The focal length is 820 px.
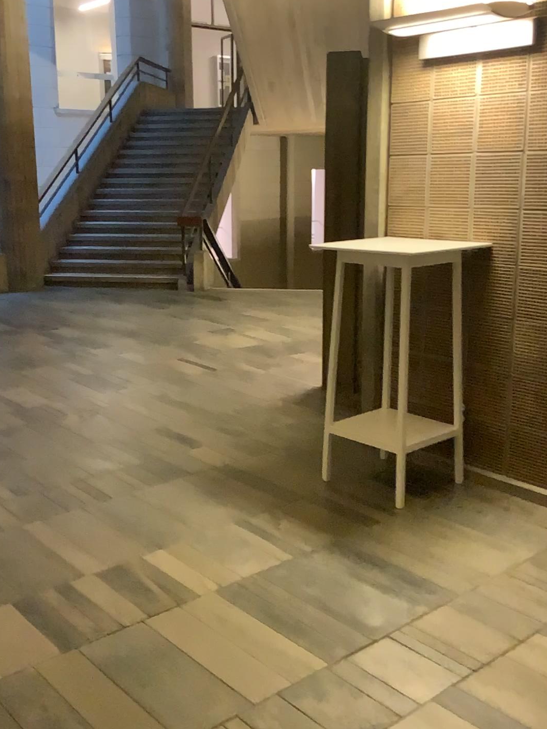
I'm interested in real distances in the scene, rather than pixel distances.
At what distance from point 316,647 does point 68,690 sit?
2.57ft

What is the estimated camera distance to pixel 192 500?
3873mm

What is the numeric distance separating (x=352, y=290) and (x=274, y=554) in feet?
5.52

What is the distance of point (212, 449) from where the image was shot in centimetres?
454

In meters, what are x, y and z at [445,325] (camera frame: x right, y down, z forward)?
(0.85, -0.19, 4.13)

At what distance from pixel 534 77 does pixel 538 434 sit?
5.20 feet

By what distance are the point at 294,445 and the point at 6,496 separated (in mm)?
1571

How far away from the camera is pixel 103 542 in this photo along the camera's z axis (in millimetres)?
3423

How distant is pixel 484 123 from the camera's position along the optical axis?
149 inches

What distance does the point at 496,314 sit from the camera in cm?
391

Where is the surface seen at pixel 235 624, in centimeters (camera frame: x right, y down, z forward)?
(-13, 88, 283)

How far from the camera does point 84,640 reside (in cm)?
272

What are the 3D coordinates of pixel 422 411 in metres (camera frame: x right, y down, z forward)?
(0.78, 0.24, 4.36)

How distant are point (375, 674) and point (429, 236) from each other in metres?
2.27

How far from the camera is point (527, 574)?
318 centimetres

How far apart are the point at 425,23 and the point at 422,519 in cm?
232

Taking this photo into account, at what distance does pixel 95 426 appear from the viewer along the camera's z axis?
193 inches

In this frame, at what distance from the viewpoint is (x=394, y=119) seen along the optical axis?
4178 millimetres
